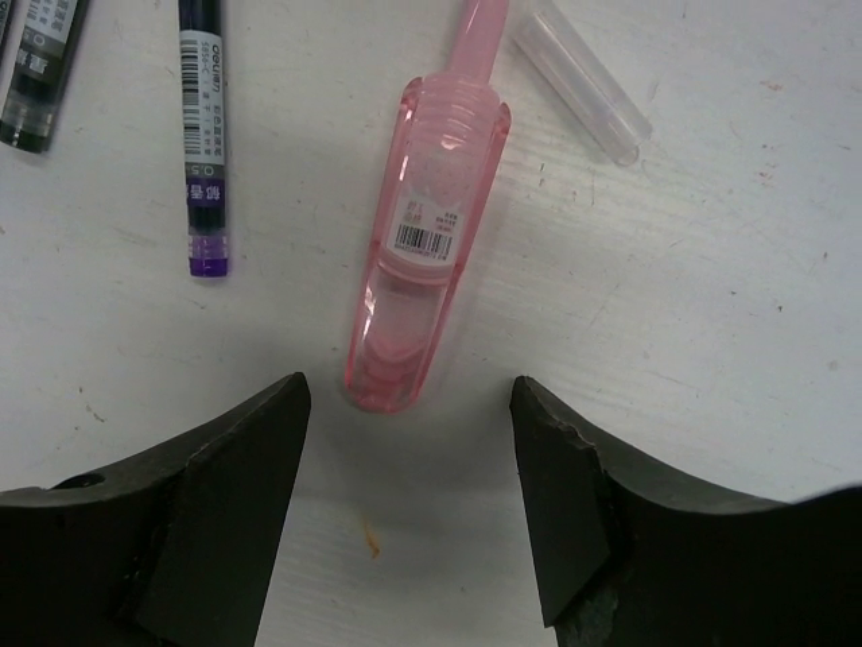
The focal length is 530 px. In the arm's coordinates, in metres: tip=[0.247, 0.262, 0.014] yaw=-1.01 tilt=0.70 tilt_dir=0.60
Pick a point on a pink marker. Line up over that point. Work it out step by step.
Pink marker: at (453, 124)
Spot straight below the gripper: (409, 390)
Gap right in the image ≈ 0.012 m
Gap up in the image ≈ 0.069 m
Image right, in the arm's axes = (cos(yaw), sin(yaw)) = (cos(-1.01), sin(-1.01)) = (0.532, -0.847)
Image up, in the arm's axes = (-sin(yaw), cos(yaw)) = (0.847, 0.532)
Move = gap right × image right + gap up × image up = 0.012 × (0.532, -0.847) + 0.069 × (0.847, 0.532) = (0.065, 0.027) m
Target = tip + move = (0.247, 0.262) + (0.065, 0.027) = (0.312, 0.289) m
Distance to move = √(0.065² + 0.027²) = 0.070 m
Already lined up (within 0.02 m)? 0.070 ≥ 0.02, so no
